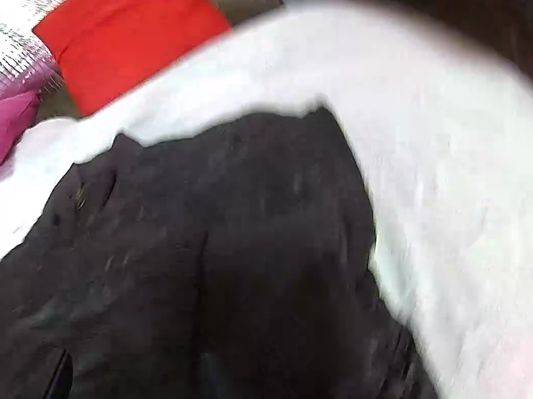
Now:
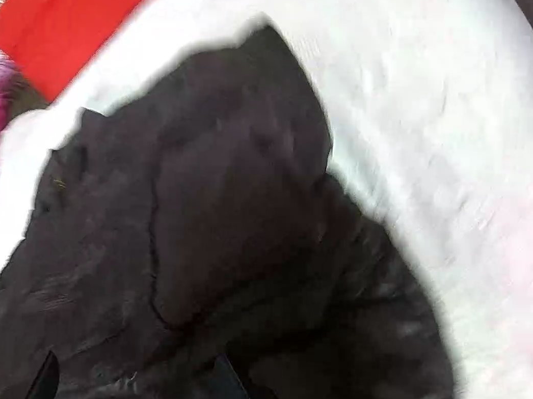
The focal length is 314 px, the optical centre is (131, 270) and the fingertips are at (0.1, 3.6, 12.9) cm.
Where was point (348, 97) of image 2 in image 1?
[397, 201]
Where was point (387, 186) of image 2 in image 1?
[417, 290]
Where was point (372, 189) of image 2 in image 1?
[403, 290]
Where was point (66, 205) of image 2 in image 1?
[82, 224]
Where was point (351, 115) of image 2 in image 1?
[397, 218]
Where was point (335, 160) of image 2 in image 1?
[375, 257]
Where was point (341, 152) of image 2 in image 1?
[381, 250]
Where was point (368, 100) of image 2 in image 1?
[416, 208]
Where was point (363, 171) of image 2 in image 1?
[398, 271]
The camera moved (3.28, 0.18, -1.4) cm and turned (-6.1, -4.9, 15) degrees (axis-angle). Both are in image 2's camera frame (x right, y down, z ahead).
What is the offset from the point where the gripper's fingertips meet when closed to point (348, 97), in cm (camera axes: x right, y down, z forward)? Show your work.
Match in image 1: (397, 201)
Lens distortion: too large to triangulate
Depth ≈ 14.0 cm
Right of the camera ≈ 13.8 cm
Down from the camera ≈ -11.0 cm
From the fingertips = (right, down, depth) − fingertips = (13.8, -11.0, 14.0) − (0.1, 3.6, 12.9) = (13.7, -14.6, 1.1) cm
Between the fingers? no
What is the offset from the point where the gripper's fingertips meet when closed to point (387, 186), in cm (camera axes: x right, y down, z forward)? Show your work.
Match in image 1: (417, 290)
Lens distortion: too large to triangulate
Depth ≈ 12.6 cm
Right of the camera ≈ 14.2 cm
Down from the camera ≈ -4.7 cm
From the fingertips = (right, down, depth) − fingertips = (14.2, -4.7, 12.6) − (0.1, 3.6, 12.9) = (14.1, -8.3, -0.3) cm
Between the fingers? no
